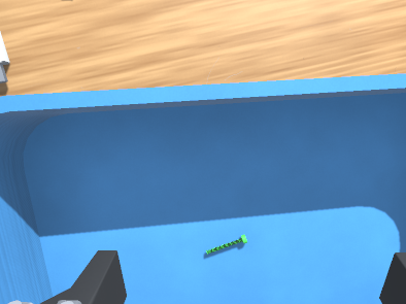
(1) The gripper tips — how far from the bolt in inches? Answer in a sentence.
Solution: The bolt is located 3.1 in from the end effector's fingertips.
